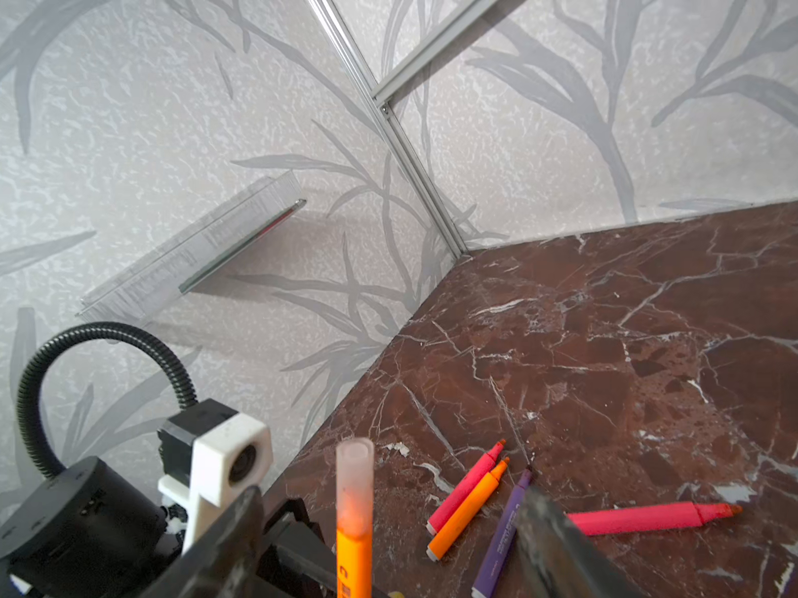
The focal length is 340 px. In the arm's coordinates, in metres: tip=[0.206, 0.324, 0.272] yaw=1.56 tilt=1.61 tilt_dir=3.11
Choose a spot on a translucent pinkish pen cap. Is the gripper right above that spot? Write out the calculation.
Translucent pinkish pen cap: pixel (356, 450)
Where the gripper would land: below the picture
Error right in the picture ≈ -0.021 m
Error up in the picture ≈ 0.039 m
Picture right, in the arm's axes = (cos(yaw), sin(yaw)) = (cos(1.56), sin(1.56)) = (0.011, 1.000)
Picture up, in the arm's axes = (-sin(yaw), cos(yaw)) = (-1.000, 0.011)
Move = error right * picture right + error up * picture up = -0.021 * (0.011, 1.000) + 0.039 * (-1.000, 0.011) = (-0.039, -0.021) m
New position = tip + move = (0.206, 0.324) + (-0.039, -0.021) = (0.167, 0.303) m
Length of the move = sqrt((-0.039)^2 + (-0.021)^2) = 0.044 m
Lined up (within 0.02 m)? 0.044 >= 0.02, so no
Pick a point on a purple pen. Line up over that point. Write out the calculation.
Purple pen: pixel (485, 583)
Where the gripper would land: below the picture
Error right in the picture ≈ -0.064 m
Error up in the picture ≈ 0.109 m
Picture right, in the arm's axes = (cos(yaw), sin(yaw)) = (cos(1.56), sin(1.56)) = (0.011, 1.000)
Picture up, in the arm's axes = (-sin(yaw), cos(yaw)) = (-1.000, 0.011)
Move = error right * picture right + error up * picture up = -0.064 * (0.011, 1.000) + 0.109 * (-1.000, 0.011) = (-0.110, -0.063) m
New position = tip + move = (0.206, 0.324) + (-0.110, -0.063) = (0.096, 0.261) m
Length of the move = sqrt((-0.110)^2 + (-0.063)^2) = 0.127 m
Lined up before moving (within 0.02 m)? 0.127 >= 0.02, so no
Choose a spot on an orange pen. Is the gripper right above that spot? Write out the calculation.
Orange pen: pixel (488, 483)
Where the gripper would land: below the picture
Error right in the picture ≈ -0.036 m
Error up in the picture ≈ 0.188 m
Picture right, in the arm's axes = (cos(yaw), sin(yaw)) = (cos(1.56), sin(1.56)) = (0.011, 1.000)
Picture up, in the arm's axes = (-sin(yaw), cos(yaw)) = (-1.000, 0.011)
Move = error right * picture right + error up * picture up = -0.036 * (0.011, 1.000) + 0.188 * (-1.000, 0.011) = (-0.188, -0.034) m
New position = tip + move = (0.206, 0.324) + (-0.188, -0.034) = (0.018, 0.290) m
Length of the move = sqrt((-0.188)^2 + (-0.034)^2) = 0.191 m
Lined up (within 0.02 m)? 0.191 >= 0.02, so no
